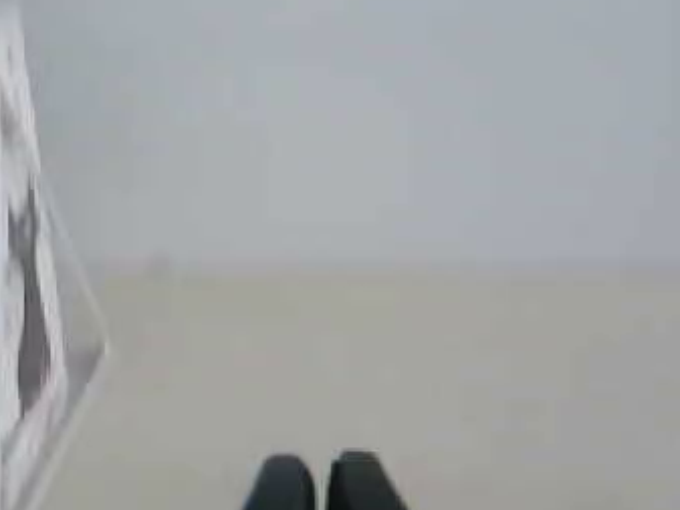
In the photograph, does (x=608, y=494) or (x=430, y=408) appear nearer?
(x=608, y=494)

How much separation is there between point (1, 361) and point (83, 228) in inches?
10.26

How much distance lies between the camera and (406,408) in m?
0.548

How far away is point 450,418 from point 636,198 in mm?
223

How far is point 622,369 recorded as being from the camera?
57.6 cm

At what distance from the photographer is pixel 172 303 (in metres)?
0.680

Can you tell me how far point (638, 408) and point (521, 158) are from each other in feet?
0.636

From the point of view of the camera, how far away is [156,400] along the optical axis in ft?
1.867

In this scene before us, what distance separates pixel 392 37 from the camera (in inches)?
25.01

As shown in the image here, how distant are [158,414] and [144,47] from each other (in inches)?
9.82

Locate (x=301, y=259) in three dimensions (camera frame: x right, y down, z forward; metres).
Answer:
(-0.027, 0.003, 0.707)

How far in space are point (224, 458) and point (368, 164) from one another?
0.243 m

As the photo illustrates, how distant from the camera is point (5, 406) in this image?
47.2 cm

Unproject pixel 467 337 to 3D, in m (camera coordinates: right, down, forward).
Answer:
(0.079, 0.051, 0.617)

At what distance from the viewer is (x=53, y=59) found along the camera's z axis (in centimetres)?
66.7

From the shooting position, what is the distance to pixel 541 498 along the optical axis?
1.556ft

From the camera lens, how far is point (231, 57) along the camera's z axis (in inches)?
25.67

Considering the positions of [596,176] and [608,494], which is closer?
[608,494]

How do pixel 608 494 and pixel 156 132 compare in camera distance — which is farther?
pixel 156 132

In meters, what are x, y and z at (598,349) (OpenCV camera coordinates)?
(0.154, 0.057, 0.598)

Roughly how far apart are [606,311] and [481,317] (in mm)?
80

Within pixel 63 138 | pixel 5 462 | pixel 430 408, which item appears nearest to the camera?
pixel 5 462

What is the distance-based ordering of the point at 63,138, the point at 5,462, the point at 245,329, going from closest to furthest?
the point at 5,462
the point at 245,329
the point at 63,138
